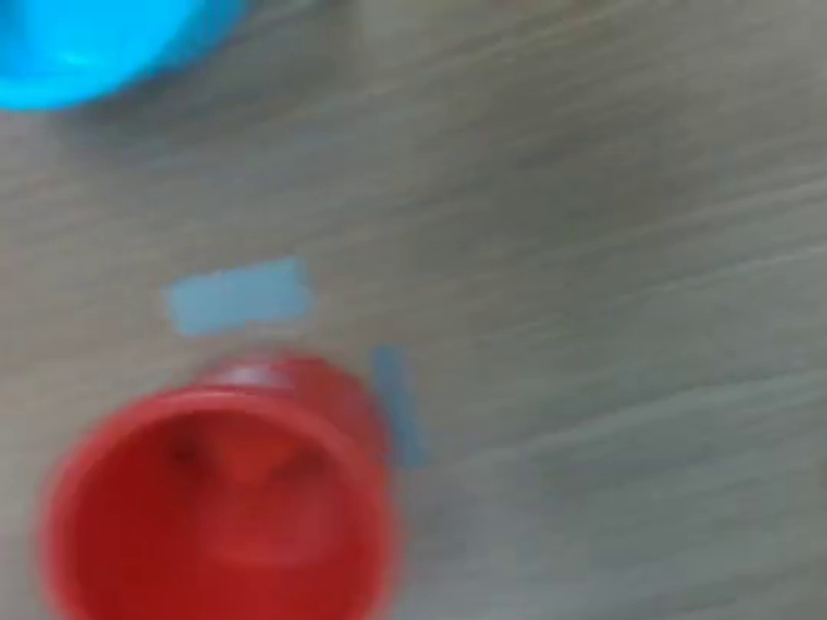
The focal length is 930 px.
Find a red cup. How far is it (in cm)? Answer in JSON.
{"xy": [217, 530], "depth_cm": 32.4}
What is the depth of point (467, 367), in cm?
31.5
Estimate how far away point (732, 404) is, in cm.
32.1
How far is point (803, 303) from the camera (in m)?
0.311
